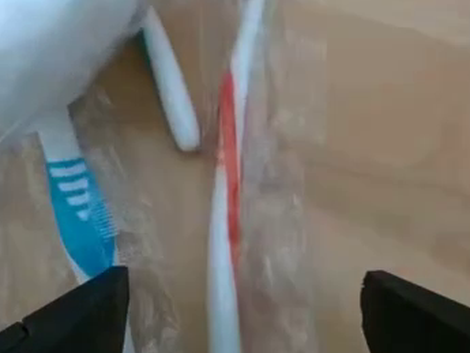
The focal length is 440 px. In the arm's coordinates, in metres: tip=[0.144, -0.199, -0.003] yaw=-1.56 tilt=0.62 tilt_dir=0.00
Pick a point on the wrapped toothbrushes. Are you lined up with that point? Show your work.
Wrapped toothbrushes: pixel (224, 221)
Where the gripper would land if it went straight down: (239, 287)
Offset right in the picture: about -0.004 m
Offset up in the picture: about 0.017 m
Picture right, in the arm's axes = (cos(yaw), sin(yaw)) = (cos(-1.56), sin(-1.56)) = (0.011, -1.000)
Picture up, in the arm's axes = (-sin(yaw), cos(yaw)) = (1.000, 0.011)
Move = offset right * picture right + offset up * picture up = -0.004 * (0.011, -1.000) + 0.017 * (1.000, 0.011) = (0.017, 0.004) m
Target = tip + move = (0.144, -0.199) + (0.017, 0.004) = (0.161, -0.195) m
Distance to move = sqrt(0.017^2 + 0.004^2) = 0.017 m
Lined up (within 0.02 m)? 0.017 < 0.02, so yes
